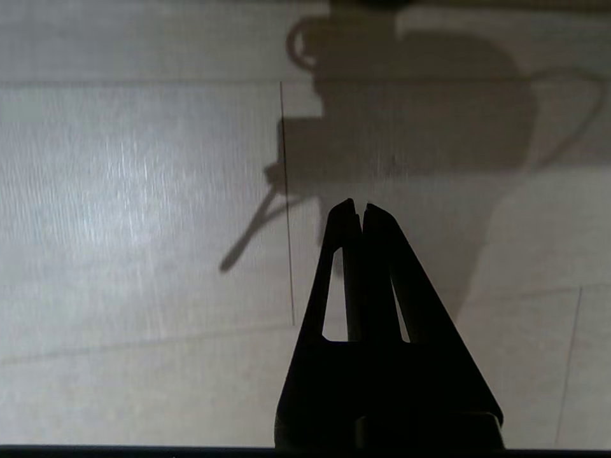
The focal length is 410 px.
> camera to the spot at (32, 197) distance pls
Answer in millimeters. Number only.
293
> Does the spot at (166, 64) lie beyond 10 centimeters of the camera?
Yes
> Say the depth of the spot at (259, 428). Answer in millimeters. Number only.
376
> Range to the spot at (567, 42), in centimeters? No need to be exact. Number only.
33
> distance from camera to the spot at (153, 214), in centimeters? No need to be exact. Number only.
31
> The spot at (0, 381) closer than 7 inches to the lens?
No
